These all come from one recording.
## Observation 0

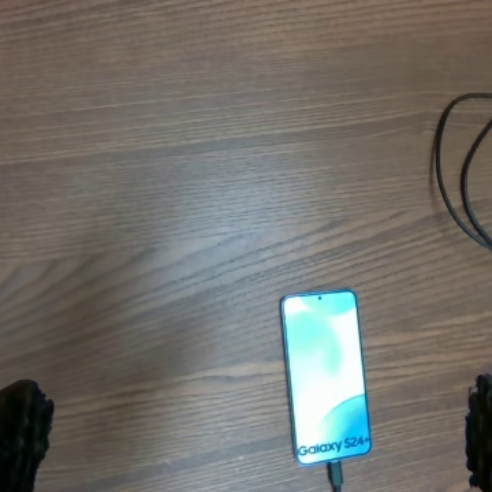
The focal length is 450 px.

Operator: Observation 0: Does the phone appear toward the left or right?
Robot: right
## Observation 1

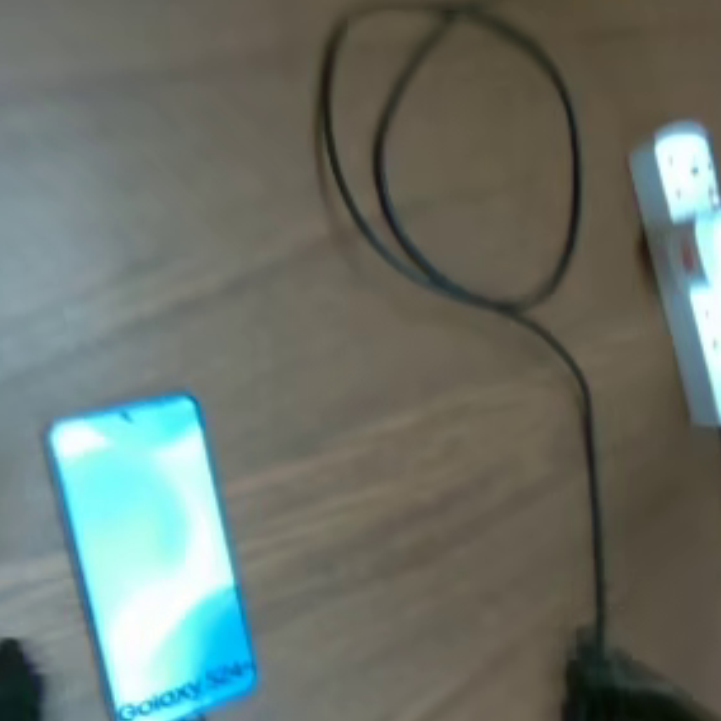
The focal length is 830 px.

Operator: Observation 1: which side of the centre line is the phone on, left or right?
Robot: left
